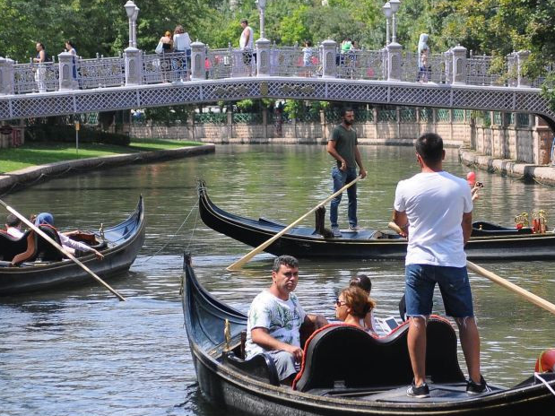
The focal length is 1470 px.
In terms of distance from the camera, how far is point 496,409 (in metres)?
7.07

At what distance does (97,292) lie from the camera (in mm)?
14888

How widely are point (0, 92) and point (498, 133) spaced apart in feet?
51.0

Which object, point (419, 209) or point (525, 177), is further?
point (525, 177)

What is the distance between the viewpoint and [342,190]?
57.4 feet

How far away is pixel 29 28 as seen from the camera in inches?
1682

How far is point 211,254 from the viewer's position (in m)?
18.8

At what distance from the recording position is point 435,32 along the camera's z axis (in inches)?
1698

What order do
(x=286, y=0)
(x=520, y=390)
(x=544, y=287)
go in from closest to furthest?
(x=520, y=390)
(x=544, y=287)
(x=286, y=0)

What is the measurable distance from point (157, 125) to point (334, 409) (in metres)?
59.7

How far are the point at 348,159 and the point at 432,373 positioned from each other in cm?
1015

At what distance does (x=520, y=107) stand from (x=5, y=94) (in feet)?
40.3

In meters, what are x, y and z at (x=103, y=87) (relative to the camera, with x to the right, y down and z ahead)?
(-4.11, -2.85, 34.92)

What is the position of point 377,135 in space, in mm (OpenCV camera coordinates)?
(4698, -3378, 68497)

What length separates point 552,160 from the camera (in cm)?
3642

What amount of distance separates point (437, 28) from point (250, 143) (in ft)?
84.5

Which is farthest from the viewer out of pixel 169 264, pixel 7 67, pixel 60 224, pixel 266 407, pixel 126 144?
pixel 126 144

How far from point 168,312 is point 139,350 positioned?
6.58 ft

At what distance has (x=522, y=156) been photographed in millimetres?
39717

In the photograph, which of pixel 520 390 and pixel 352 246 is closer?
pixel 520 390

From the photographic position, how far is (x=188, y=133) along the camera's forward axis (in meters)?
67.3

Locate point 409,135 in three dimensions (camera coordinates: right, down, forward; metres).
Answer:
(6.09, -3.34, 67.61)
